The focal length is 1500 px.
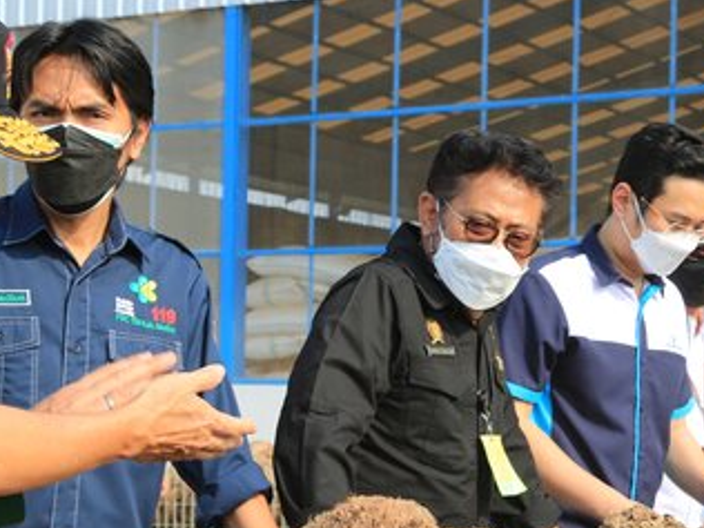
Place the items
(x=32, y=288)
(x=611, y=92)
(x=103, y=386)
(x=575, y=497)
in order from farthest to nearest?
(x=611, y=92) > (x=575, y=497) > (x=32, y=288) > (x=103, y=386)

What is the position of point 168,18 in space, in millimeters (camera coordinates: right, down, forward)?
(-1576, -2104, 13066)

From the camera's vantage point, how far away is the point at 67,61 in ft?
11.6

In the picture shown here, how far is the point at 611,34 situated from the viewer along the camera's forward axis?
1172 centimetres

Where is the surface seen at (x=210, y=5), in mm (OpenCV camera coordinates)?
(-1181, -2162, 12714)

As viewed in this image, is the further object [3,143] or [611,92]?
[611,92]

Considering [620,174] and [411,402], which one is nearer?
[411,402]

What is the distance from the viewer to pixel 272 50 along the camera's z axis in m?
12.8

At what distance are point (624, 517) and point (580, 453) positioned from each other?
1396 millimetres

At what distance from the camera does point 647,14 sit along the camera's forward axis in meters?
11.4

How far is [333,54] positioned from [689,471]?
823 centimetres

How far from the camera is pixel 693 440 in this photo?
16.8ft

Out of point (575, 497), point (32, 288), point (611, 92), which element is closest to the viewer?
point (32, 288)

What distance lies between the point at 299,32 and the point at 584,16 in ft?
8.02

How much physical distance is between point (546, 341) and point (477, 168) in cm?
67

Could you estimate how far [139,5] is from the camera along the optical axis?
12.9 meters

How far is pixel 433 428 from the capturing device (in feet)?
12.5

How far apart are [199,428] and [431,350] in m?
1.38

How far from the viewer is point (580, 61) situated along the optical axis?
467 inches

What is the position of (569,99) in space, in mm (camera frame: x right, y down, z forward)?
(1665, -1263, 11489)

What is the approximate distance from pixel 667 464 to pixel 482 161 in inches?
65.5

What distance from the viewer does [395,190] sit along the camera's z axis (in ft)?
41.2

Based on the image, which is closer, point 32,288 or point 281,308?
point 32,288
